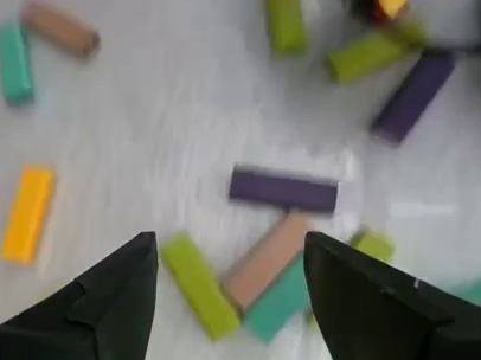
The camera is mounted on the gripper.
The z-distance from the camera to the purple block located at x=409, y=102 is 28.6 cm.
Width-wise, the green block located at x=183, y=257 comes in at 2.4 cm.
The real width of the purple block located at x=409, y=102 is roughly 2.4 cm.
The physical width of the yellow block located at x=38, y=180 comes out to 2.5 cm.
